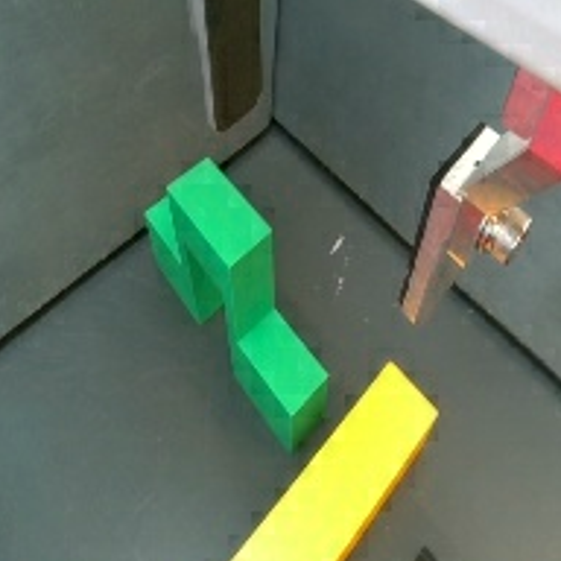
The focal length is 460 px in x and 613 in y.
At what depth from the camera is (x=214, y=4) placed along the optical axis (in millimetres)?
123

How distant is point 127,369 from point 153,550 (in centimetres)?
9.7

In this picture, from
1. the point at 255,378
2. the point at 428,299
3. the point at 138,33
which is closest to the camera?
the point at 428,299

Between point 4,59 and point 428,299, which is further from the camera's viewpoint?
point 4,59

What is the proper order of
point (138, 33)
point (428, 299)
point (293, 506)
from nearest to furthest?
point (428, 299)
point (293, 506)
point (138, 33)

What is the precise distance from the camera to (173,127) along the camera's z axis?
0.408m

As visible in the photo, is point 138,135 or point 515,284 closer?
point 515,284

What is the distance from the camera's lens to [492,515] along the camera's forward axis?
277 millimetres

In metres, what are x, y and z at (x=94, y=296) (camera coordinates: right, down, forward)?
(-0.143, 0.009, 0.355)

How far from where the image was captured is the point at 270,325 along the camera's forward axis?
28.7 cm

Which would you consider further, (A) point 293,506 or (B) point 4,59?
(B) point 4,59

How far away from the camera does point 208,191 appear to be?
0.265m

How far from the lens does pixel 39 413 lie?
311mm

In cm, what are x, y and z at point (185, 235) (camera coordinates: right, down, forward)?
(-5.7, -2.1, 27.8)

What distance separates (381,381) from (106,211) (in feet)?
0.779

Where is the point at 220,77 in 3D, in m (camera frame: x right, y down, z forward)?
(-0.017, -0.044, 0.133)

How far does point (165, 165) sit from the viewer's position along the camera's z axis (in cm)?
40.5

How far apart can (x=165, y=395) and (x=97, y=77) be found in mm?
196

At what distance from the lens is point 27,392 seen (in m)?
0.317

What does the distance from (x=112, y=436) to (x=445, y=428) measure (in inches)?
8.71

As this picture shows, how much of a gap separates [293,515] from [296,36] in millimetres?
294

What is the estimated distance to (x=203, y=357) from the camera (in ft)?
1.080

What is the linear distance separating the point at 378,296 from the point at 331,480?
134 millimetres
